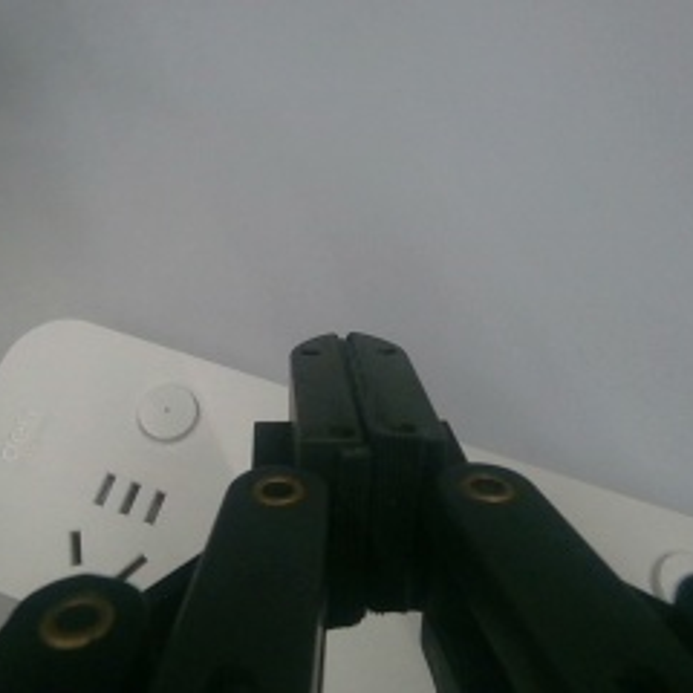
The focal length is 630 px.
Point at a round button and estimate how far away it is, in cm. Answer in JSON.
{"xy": [168, 414], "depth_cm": 15.6}
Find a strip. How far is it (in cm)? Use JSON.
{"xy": [82, 466], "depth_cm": 15.2}
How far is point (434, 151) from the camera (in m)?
0.239
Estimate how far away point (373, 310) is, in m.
0.209
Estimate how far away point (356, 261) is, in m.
0.217
